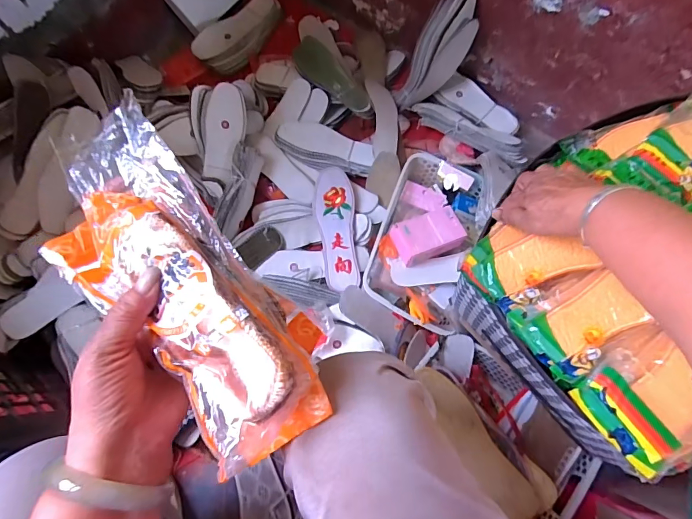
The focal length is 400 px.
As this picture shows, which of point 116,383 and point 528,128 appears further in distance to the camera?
point 528,128

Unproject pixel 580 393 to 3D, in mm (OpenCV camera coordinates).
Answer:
(224, 128, 387)

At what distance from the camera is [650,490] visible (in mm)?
498

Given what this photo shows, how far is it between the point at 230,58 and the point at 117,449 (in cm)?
90.5

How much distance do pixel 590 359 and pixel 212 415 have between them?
35.1cm

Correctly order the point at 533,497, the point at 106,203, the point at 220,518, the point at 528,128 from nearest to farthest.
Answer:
the point at 106,203 → the point at 533,497 → the point at 220,518 → the point at 528,128

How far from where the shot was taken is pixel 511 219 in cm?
45.1

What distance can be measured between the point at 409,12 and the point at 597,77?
1.318ft

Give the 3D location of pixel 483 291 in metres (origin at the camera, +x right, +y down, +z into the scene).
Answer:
(0.154, 0.036, 0.453)

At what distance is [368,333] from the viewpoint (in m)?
0.696

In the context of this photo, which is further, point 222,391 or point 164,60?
point 164,60

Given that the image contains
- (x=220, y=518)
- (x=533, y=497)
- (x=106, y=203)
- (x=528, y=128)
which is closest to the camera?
(x=106, y=203)

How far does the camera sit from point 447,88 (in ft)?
2.917

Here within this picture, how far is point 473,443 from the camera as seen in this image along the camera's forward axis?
0.618 meters

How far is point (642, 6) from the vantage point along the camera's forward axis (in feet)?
1.997

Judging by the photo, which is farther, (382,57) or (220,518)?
(382,57)

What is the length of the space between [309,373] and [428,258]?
469 mm

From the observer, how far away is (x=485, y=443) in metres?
0.619

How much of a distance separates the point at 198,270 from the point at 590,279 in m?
0.389

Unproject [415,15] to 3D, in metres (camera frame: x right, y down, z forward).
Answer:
(0.149, -0.523, 0.866)

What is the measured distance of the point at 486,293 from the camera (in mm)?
452

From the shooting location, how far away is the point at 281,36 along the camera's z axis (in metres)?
0.972

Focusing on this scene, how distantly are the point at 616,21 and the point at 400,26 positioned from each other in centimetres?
43.5
